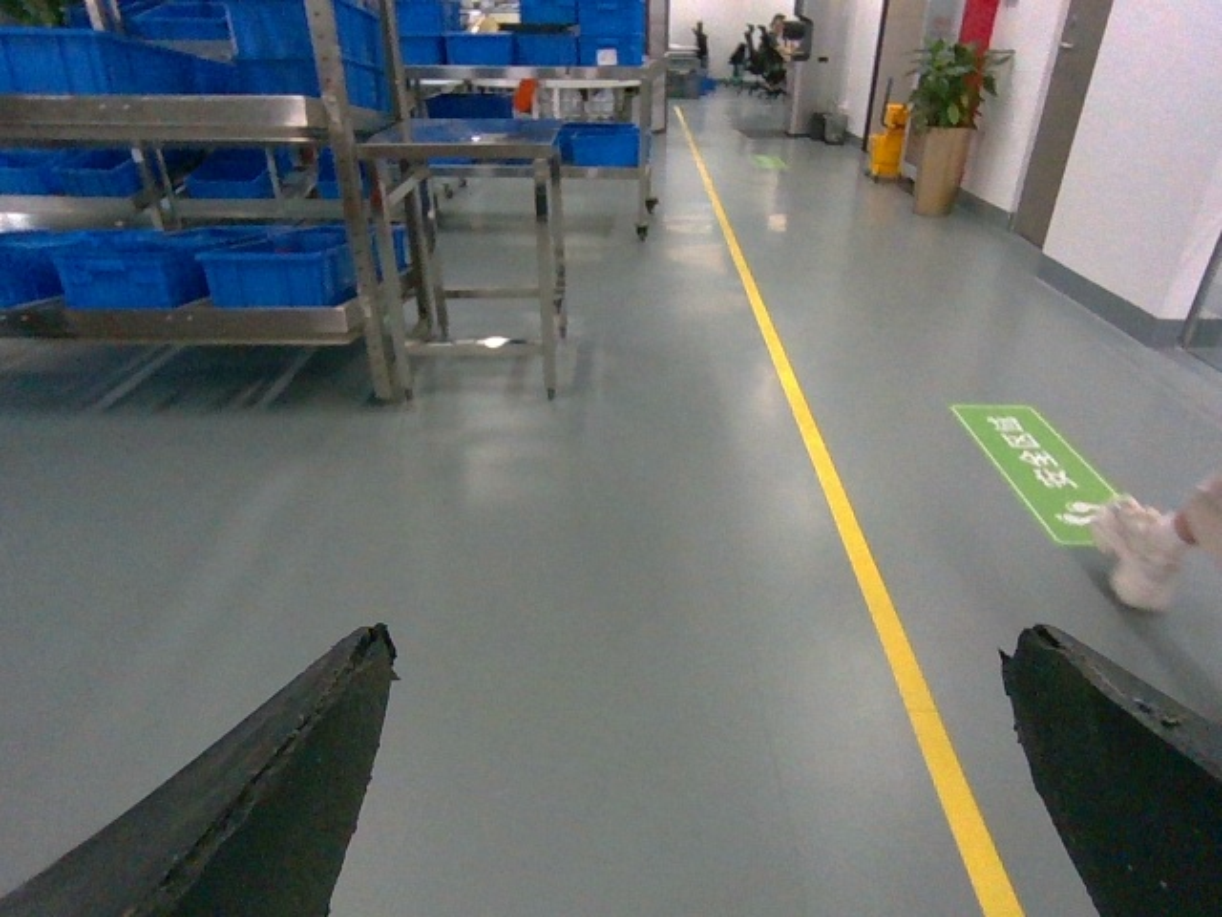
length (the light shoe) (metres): 0.25
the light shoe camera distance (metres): 1.59
